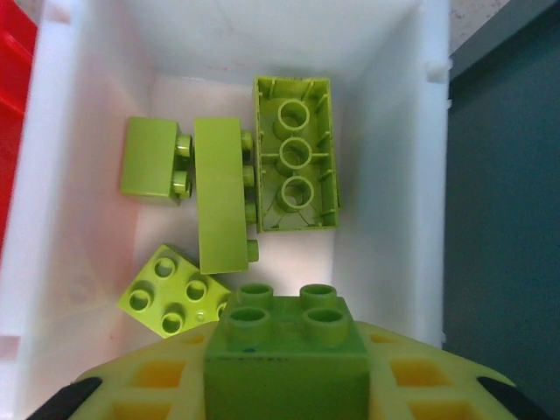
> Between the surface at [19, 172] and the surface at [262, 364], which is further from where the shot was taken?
surface at [19, 172]
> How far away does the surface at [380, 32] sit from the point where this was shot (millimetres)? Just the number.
125
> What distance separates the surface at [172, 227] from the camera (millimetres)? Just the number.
165
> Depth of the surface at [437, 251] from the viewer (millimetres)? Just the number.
102
